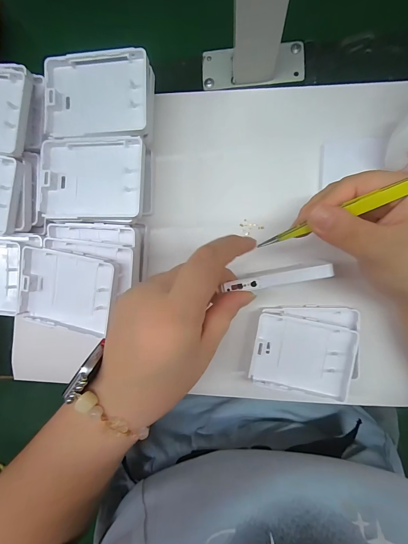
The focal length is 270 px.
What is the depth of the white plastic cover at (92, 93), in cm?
22.9
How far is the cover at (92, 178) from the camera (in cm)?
22.9
